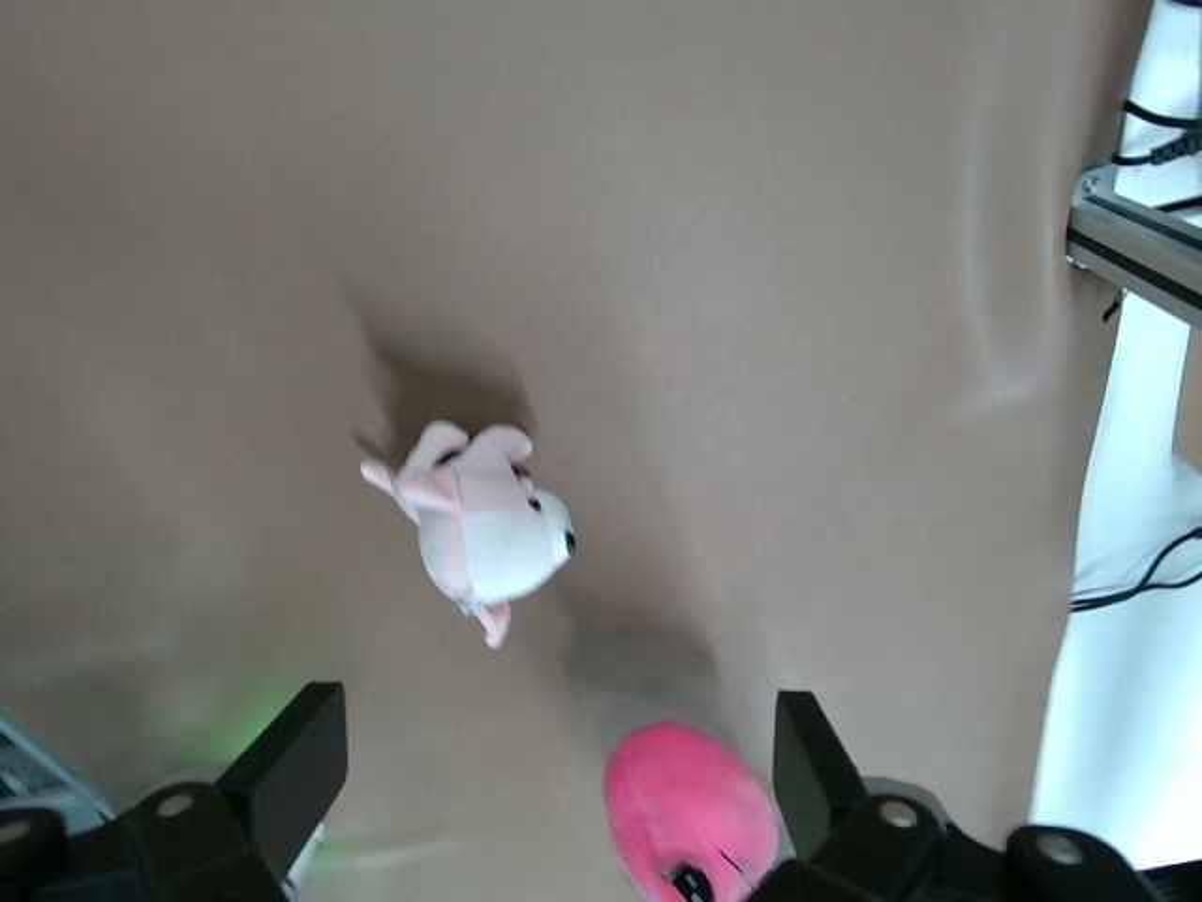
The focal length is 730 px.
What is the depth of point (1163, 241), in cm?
52.1
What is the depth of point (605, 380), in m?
0.605
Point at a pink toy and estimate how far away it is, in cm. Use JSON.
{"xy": [494, 536], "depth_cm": 57.7}
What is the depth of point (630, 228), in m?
0.532
